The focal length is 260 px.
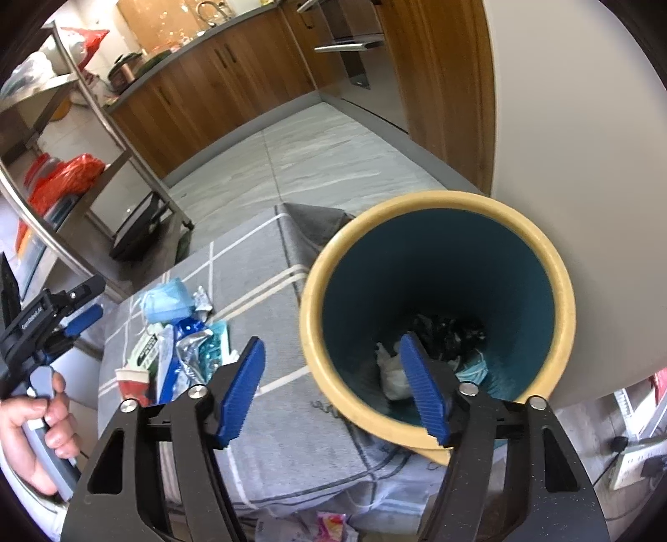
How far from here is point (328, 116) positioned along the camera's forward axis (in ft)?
3.892

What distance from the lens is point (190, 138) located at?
1277 millimetres

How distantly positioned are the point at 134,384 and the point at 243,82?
160.0 centimetres

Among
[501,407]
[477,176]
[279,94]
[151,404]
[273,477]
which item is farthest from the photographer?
[279,94]

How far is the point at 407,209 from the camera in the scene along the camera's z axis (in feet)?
0.917

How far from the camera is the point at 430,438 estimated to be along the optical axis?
14.3cm

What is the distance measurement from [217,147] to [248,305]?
1544mm

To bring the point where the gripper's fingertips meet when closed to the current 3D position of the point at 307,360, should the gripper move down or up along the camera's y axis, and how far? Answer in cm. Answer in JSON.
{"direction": "down", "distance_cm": 3.5}

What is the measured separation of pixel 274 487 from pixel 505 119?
433 millimetres

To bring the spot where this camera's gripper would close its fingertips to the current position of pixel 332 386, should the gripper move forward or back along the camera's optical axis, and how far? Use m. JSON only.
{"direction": "forward", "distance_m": 0.061}

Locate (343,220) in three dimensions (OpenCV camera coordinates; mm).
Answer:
(17, -105, 474)

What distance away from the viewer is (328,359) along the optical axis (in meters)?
0.213

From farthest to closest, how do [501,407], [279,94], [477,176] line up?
[279,94] > [477,176] > [501,407]

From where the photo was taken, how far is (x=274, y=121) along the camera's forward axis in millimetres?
1404

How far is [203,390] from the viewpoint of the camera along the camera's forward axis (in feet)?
0.231

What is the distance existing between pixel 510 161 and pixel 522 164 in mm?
20

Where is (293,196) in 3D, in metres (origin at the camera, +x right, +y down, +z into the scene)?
(-0.139, -0.272, 0.837)

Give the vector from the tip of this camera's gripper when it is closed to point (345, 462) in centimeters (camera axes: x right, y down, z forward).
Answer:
(0.8, 12.3, 4.8)

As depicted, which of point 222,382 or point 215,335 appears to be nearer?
point 222,382

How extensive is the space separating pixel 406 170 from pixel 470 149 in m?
0.320

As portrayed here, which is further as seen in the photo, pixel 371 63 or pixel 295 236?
pixel 371 63

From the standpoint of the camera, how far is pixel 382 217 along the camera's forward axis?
0.927 feet

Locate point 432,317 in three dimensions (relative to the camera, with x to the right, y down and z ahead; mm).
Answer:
(152, 65, 375)

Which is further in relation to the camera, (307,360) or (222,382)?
(307,360)

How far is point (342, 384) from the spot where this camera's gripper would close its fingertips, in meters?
0.081

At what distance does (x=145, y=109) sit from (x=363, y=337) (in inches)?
68.93

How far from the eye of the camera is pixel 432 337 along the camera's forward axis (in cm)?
36.5
